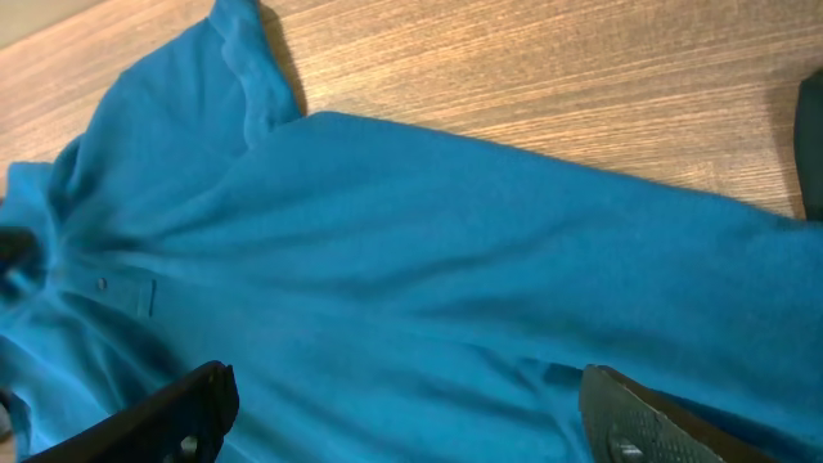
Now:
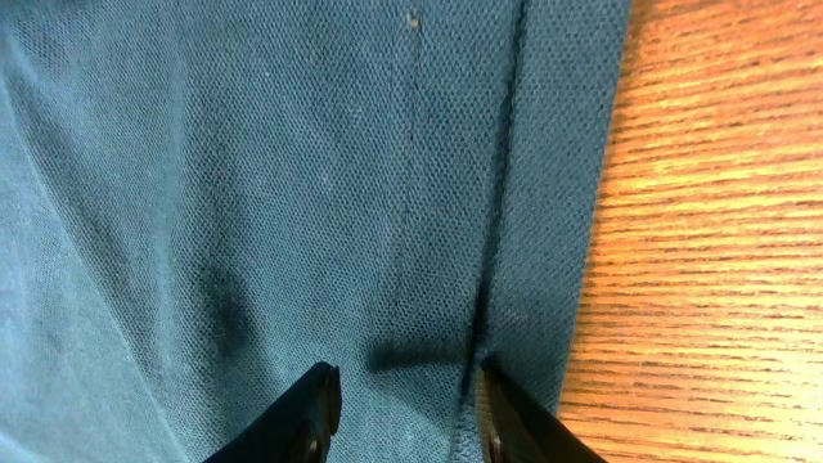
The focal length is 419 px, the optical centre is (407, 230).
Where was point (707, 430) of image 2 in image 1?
out of view
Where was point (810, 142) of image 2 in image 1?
out of view
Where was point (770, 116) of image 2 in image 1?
out of view
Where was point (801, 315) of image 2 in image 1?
out of view
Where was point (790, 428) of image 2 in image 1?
out of view
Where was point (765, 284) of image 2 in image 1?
out of view
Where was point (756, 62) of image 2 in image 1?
out of view
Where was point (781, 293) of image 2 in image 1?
out of view
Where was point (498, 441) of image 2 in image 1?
on the gripper
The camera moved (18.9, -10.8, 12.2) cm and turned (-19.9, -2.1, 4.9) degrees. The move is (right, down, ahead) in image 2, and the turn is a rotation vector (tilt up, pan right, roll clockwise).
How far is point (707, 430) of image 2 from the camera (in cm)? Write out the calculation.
Match in image 1: out of view, so can't triangulate
Estimated depth ≈ 8.3 cm
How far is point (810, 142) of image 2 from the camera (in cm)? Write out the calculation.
Match in image 1: out of view, so can't triangulate
Estimated depth ≈ 6.5 cm
